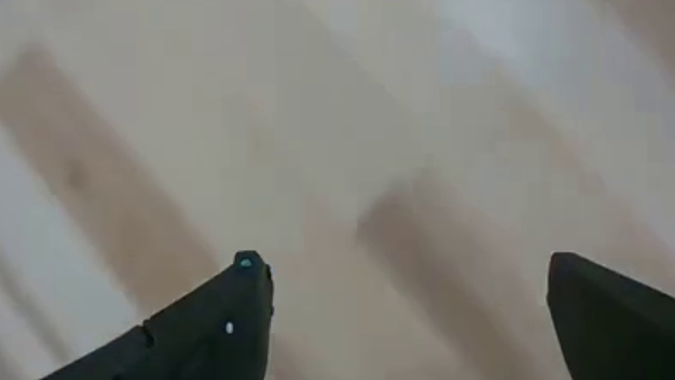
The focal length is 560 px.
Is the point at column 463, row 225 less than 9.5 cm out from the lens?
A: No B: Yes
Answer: A
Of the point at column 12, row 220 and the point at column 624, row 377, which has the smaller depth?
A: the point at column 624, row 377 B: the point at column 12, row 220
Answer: A
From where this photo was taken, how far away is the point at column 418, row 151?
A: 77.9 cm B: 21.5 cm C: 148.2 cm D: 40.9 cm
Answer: B
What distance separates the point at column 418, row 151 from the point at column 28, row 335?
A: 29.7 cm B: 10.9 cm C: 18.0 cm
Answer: C
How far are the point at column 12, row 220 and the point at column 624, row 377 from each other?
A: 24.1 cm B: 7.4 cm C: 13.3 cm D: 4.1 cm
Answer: A
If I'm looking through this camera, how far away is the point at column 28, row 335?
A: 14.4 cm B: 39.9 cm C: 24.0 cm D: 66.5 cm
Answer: C
